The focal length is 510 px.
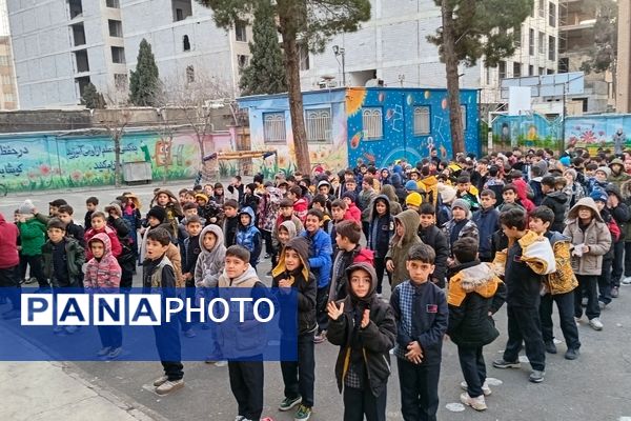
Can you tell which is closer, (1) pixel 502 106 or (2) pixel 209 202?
(2) pixel 209 202

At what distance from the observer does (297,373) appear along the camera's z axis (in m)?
4.45

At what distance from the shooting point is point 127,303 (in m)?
6.03

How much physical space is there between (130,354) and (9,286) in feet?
8.18

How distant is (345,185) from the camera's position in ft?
32.0

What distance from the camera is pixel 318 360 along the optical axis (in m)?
5.41

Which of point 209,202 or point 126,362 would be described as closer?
point 126,362

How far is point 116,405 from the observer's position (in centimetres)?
454

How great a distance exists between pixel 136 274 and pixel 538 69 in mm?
44483

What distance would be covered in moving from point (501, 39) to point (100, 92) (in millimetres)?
40425

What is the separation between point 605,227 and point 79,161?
26.5 metres

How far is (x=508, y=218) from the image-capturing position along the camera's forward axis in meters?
4.64

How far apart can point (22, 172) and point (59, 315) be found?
2184cm

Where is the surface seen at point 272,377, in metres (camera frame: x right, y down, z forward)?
(-0.43, 1.66, 5.09)

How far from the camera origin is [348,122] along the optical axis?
66.7 feet

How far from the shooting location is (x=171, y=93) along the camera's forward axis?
40.3m

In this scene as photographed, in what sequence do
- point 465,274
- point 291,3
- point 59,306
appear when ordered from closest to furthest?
point 465,274 < point 59,306 < point 291,3

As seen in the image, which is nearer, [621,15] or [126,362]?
[126,362]

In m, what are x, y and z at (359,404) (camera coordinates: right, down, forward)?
(0.30, 1.33, 3.49)

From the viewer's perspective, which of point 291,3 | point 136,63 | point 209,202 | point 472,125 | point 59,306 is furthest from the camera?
point 136,63

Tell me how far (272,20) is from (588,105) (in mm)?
34787

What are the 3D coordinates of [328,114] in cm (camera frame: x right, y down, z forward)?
(54, -397, 2105)

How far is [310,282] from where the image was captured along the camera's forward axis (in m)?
4.17
